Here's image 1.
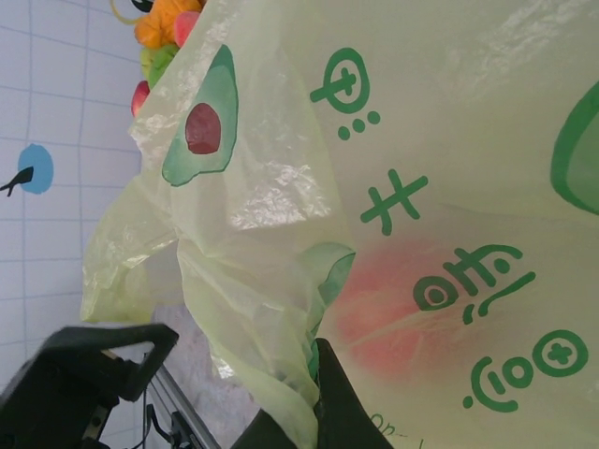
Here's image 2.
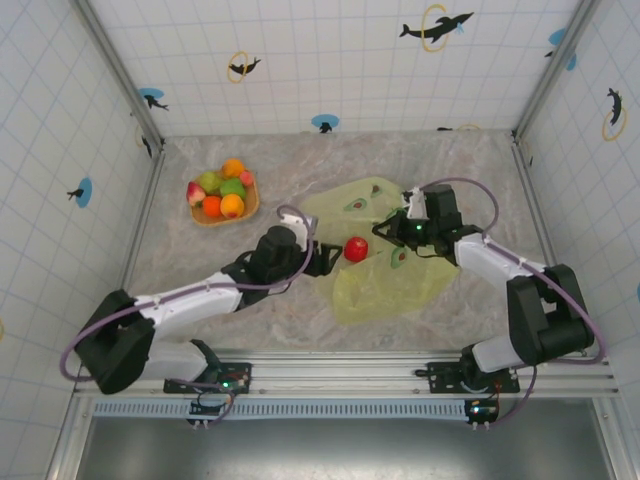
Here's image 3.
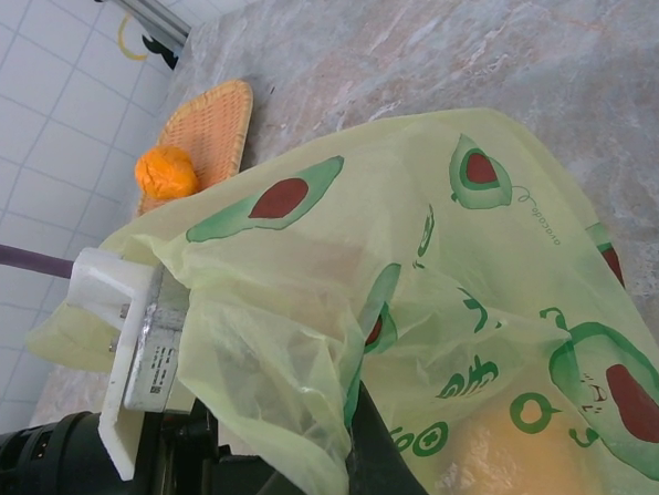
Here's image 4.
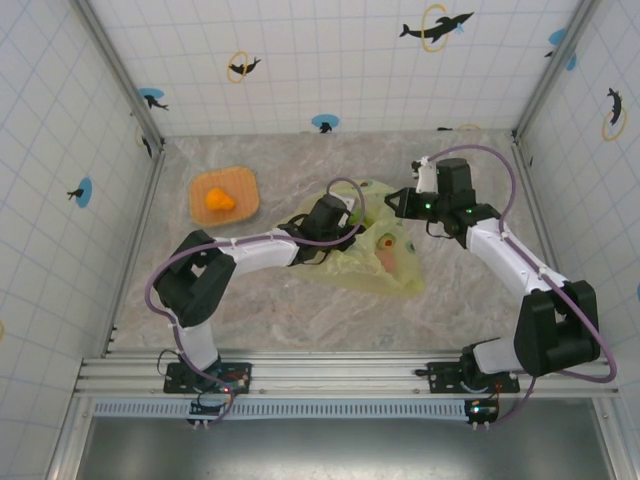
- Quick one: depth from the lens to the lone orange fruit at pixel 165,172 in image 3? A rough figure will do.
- 495 mm
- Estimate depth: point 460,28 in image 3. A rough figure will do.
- 357 mm
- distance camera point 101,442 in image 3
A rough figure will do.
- 179 mm
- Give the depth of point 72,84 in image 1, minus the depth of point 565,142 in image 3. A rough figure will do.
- 372 mm
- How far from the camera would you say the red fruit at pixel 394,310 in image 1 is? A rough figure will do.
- 223 mm
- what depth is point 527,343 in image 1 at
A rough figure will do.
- 171 mm
